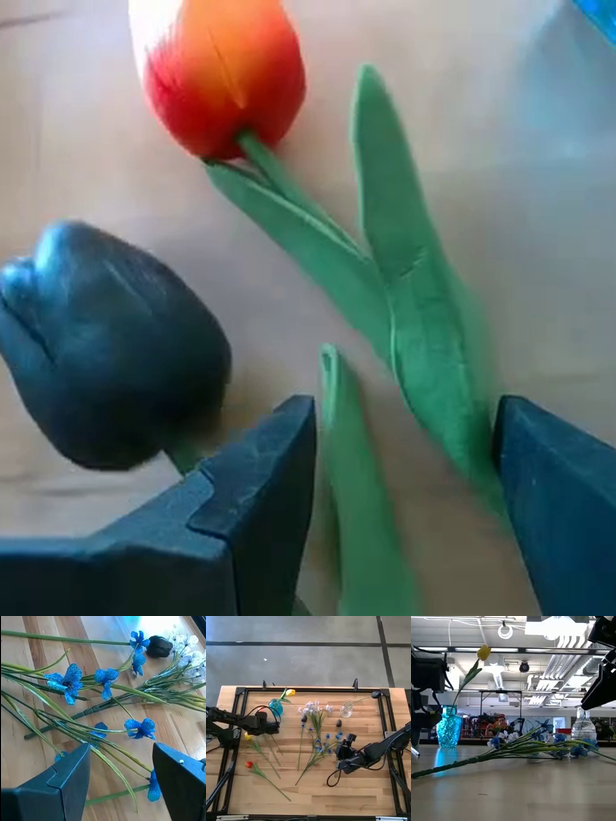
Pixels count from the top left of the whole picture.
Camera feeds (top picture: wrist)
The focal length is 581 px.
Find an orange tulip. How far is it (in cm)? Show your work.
Location: (224, 72)
Edges: (141, 80), (304, 80)
Apparent size = 304 − 141 = 163 px
Actual size ≈ 3.2 cm
Distance from the camera = focal length × actual size / apparent size = 581 × 3.2 / 163 = 11.4 cm
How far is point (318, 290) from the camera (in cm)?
12.5
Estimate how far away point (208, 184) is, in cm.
13.3
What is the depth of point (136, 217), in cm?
13.4
